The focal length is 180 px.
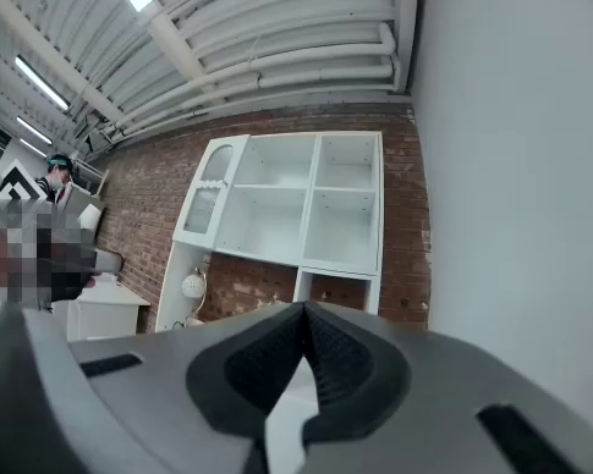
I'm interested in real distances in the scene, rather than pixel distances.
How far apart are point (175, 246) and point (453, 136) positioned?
147.7cm

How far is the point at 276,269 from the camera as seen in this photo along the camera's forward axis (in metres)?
1.05

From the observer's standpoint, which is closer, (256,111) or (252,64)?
(252,64)

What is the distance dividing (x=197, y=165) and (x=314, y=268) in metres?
1.47

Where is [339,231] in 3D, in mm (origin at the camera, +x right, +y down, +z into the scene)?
(220, -26, 935)

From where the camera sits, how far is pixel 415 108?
1008 millimetres

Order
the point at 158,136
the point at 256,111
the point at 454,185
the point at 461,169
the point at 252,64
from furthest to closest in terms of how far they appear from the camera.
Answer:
the point at 158,136 → the point at 256,111 → the point at 252,64 → the point at 454,185 → the point at 461,169

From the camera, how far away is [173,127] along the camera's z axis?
6.140ft

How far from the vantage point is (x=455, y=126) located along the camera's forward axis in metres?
0.56

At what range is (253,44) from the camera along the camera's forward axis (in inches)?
40.48

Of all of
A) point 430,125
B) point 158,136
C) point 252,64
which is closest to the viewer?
point 430,125

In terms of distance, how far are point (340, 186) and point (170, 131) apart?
232.6cm

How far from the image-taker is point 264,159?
43.74 inches

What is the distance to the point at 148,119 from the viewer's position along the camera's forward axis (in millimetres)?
1655

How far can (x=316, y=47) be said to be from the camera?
3.163ft

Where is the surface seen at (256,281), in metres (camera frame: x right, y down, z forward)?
(-0.234, 0.262, 1.067)

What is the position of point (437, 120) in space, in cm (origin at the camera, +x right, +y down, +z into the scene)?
(75.7, -60.6, 71.2)

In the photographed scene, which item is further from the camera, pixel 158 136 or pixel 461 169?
pixel 158 136

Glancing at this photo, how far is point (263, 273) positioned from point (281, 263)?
1.211ft

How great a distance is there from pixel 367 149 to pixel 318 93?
2.896 feet

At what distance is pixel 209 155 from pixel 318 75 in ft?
3.06

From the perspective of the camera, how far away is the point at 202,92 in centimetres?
136.7

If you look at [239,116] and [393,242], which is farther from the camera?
[239,116]
